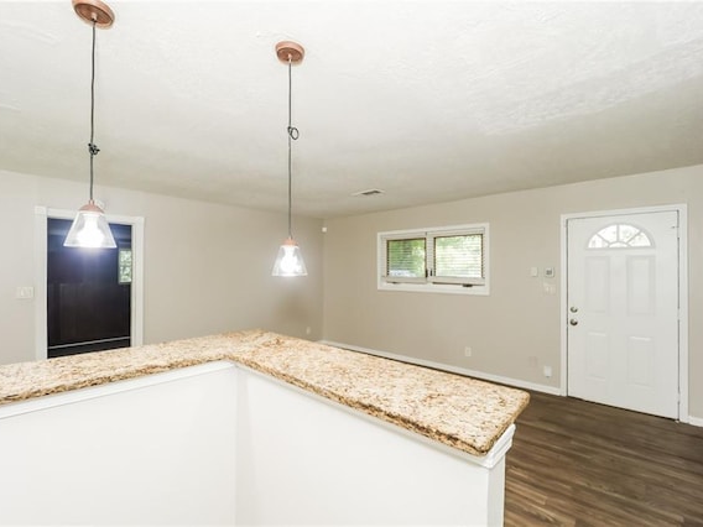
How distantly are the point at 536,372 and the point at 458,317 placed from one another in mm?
1115

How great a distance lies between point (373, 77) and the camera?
1.71 metres

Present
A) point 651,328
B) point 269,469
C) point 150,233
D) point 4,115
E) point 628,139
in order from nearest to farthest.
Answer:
1. point 269,469
2. point 4,115
3. point 628,139
4. point 651,328
5. point 150,233

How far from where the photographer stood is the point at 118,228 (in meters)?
4.27

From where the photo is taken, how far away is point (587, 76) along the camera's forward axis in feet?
5.60

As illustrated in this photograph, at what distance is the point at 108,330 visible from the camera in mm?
4363

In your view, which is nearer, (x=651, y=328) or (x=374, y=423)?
(x=374, y=423)

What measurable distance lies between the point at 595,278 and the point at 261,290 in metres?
4.40

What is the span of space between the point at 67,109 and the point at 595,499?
410 centimetres

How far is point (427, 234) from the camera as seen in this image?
5127 mm

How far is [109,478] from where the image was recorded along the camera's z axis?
1410mm

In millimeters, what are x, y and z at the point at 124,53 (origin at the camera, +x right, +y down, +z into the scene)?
(-1012, -933, 1519)

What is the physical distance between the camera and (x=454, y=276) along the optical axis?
487 centimetres

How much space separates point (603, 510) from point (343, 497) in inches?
75.1

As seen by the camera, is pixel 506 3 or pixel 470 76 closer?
pixel 506 3

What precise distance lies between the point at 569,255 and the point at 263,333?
349 cm

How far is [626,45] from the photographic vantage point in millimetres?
1468

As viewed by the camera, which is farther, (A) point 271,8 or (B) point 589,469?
(B) point 589,469

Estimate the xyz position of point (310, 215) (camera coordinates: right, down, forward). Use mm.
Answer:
(-724, -827, 5961)

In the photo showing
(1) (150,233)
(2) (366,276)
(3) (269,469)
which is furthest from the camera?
(2) (366,276)

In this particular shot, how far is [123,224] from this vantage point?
419 centimetres

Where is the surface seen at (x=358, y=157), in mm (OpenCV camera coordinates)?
(56, -903, 2934)

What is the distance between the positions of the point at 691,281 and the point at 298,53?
3996 millimetres
